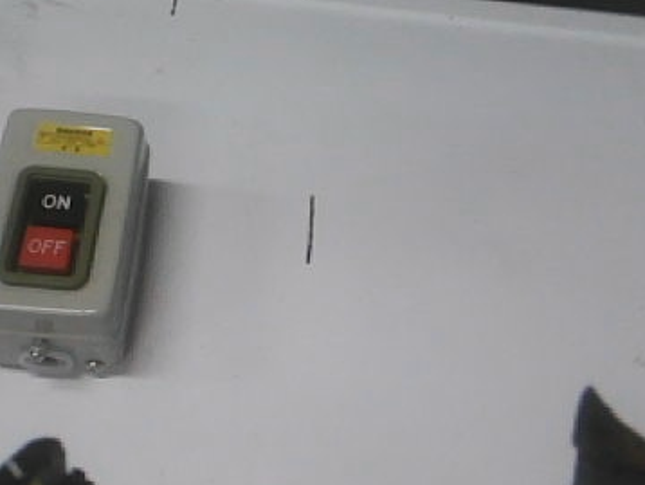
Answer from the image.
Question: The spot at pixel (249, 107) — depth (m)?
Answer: 0.442 meters

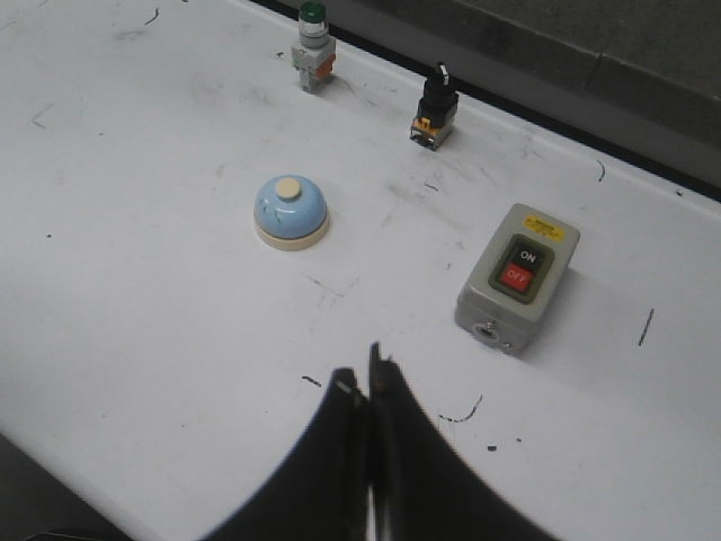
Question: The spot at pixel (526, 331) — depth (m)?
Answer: 0.379 meters

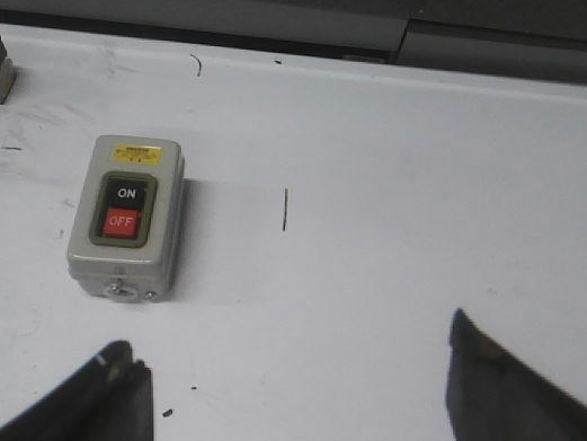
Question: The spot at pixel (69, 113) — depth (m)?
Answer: 0.432 meters

